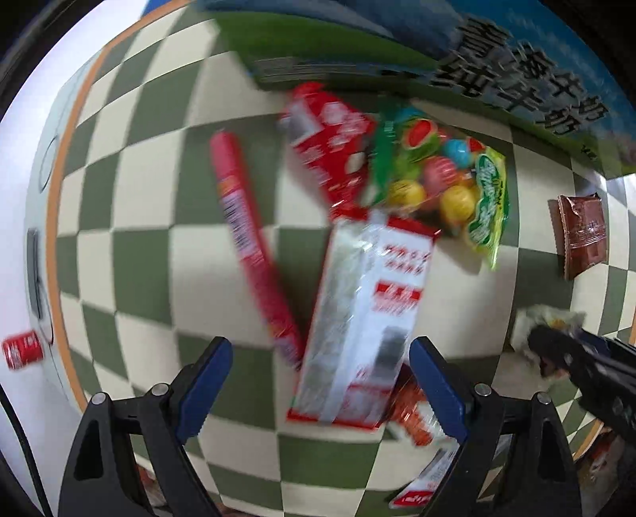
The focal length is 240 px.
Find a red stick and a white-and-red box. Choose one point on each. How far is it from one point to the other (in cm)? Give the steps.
Red stick: pixel (250, 247), depth: about 12.7 cm
White-and-red box: pixel (357, 318), depth: about 12.2 cm
Difference in the image plane: about 6.8 cm
Depth difference = 12.7 - 12.2 = 0.5 cm
Distance = sqrt(difference in the image plane^2 + depth difference^2) = sqrt(6.8^2 + 0.5^2) = 6.8 cm
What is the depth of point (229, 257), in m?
0.14
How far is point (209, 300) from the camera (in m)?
0.14
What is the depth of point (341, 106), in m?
0.09
